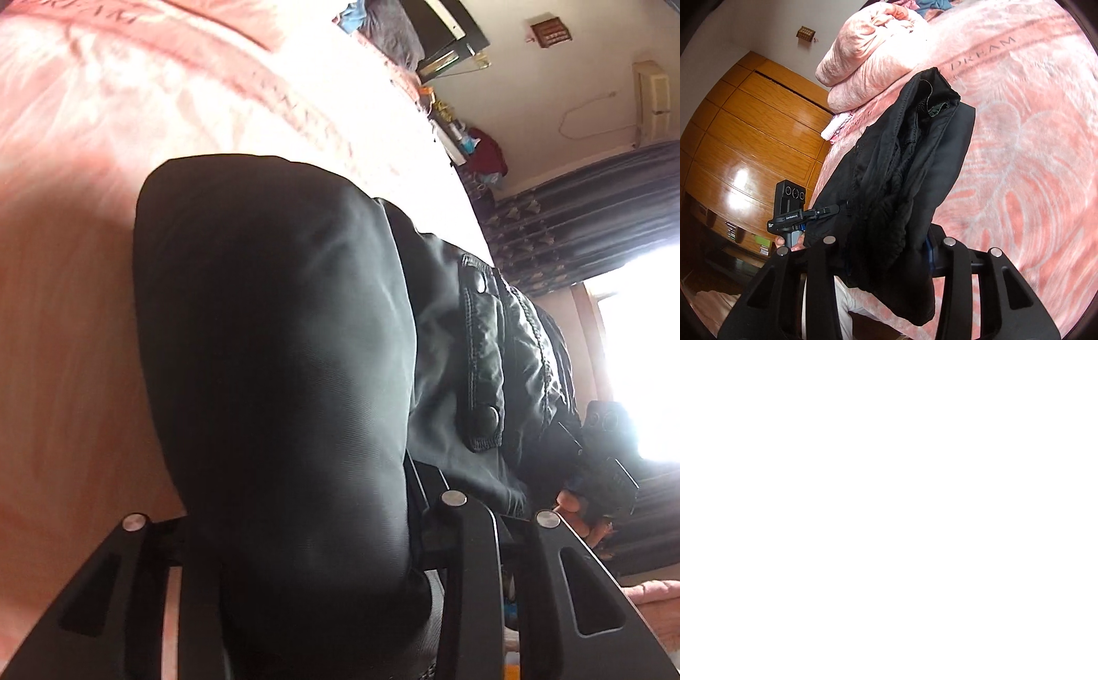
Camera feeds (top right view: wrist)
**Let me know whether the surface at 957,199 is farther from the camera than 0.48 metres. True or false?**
false

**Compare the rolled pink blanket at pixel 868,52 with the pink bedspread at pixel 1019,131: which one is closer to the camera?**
the pink bedspread

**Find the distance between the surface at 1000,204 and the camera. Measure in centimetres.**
15.1 centimetres

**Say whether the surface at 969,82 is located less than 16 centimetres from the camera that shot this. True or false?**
false

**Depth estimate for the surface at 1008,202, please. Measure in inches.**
5.6 inches

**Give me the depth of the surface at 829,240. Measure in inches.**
3.1 inches

